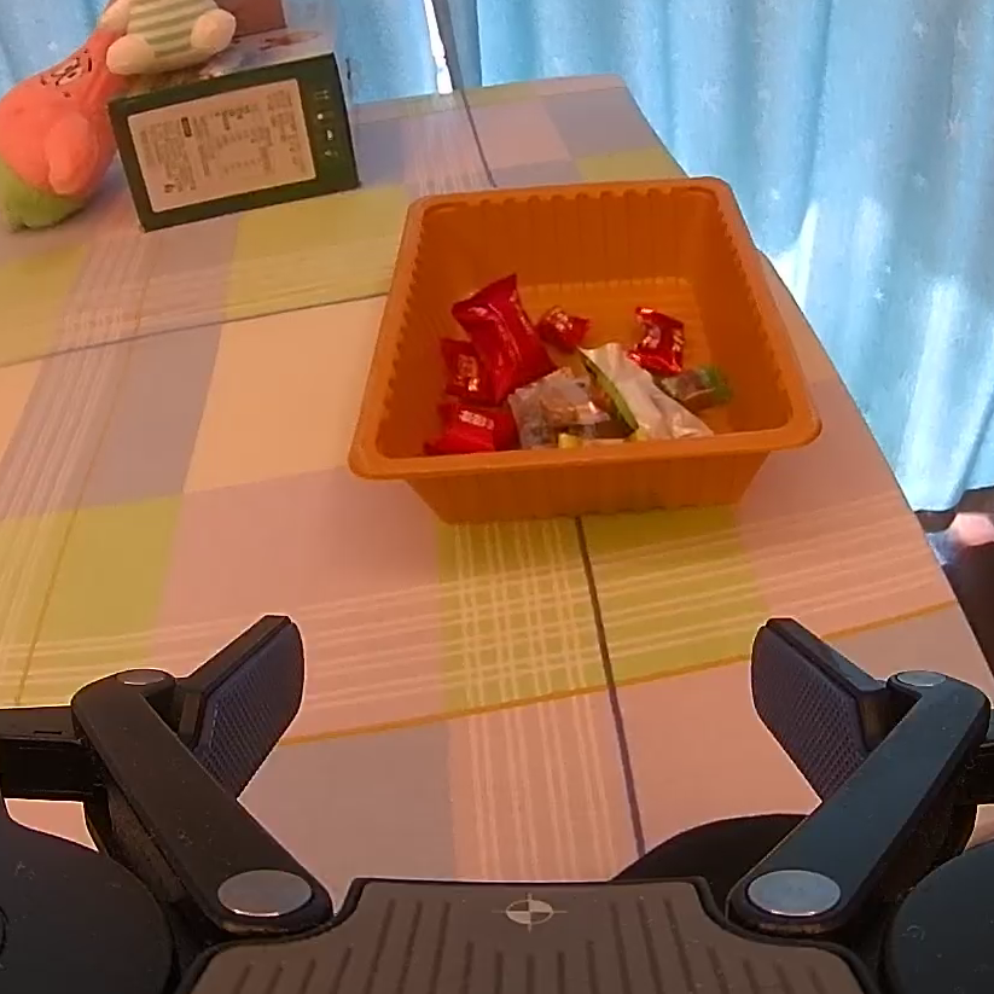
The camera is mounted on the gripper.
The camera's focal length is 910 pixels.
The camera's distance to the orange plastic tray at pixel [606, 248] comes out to 613 millimetres.
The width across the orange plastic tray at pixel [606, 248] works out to 216 millimetres.
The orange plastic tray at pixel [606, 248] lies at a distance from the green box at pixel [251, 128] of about 336 millimetres.
